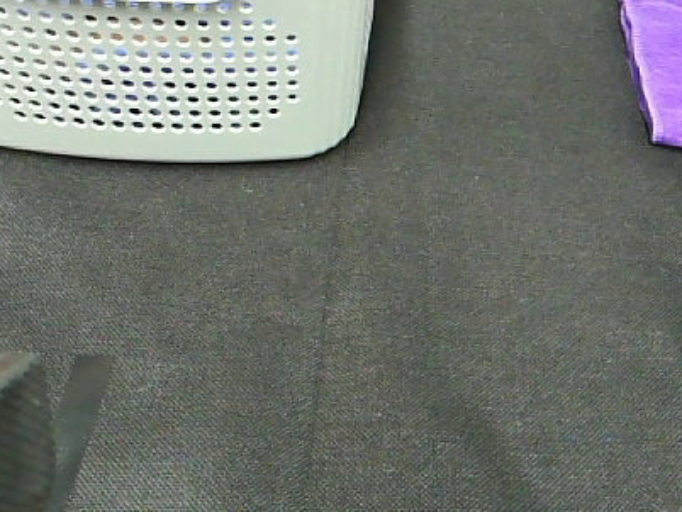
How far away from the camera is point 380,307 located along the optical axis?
423 millimetres

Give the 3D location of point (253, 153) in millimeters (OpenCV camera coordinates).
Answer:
(-49, -58, 473)

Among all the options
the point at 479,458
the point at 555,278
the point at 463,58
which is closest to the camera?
the point at 479,458

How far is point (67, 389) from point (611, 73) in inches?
14.76

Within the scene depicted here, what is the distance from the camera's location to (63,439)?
0.382 meters

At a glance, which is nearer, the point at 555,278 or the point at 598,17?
the point at 555,278

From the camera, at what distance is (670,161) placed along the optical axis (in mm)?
485

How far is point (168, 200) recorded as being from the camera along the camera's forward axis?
1.522ft

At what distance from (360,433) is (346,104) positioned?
18.7cm

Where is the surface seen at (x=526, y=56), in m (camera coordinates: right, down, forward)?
(0.123, -0.131, 0.540)

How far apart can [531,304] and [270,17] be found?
0.636 ft

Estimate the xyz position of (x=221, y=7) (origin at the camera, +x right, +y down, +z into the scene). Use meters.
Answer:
(-0.057, -0.119, 0.398)

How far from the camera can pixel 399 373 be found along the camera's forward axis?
40.2 centimetres

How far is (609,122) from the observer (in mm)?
504

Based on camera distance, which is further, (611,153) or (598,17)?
(598,17)

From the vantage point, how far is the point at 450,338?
413mm

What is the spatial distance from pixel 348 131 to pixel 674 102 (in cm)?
20.3

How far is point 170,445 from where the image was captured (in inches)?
15.00

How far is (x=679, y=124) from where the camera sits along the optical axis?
0.493m

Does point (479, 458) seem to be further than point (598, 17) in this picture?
No

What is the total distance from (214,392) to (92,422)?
0.054m

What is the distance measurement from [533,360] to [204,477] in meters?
0.161

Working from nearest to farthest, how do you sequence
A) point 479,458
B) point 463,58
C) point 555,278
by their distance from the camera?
1. point 479,458
2. point 555,278
3. point 463,58
